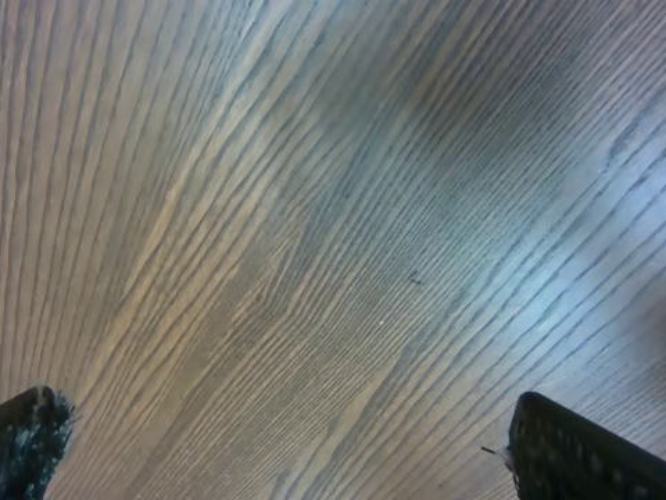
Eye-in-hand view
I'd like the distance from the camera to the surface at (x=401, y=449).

31.7 centimeters

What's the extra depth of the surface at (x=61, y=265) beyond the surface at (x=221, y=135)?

4.9 centimeters

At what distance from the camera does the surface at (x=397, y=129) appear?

21.9 centimeters

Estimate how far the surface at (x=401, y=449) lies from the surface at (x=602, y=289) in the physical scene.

16.6 centimeters

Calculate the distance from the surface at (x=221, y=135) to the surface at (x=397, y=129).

8.9 centimeters

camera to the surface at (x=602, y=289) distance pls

24.6 centimeters

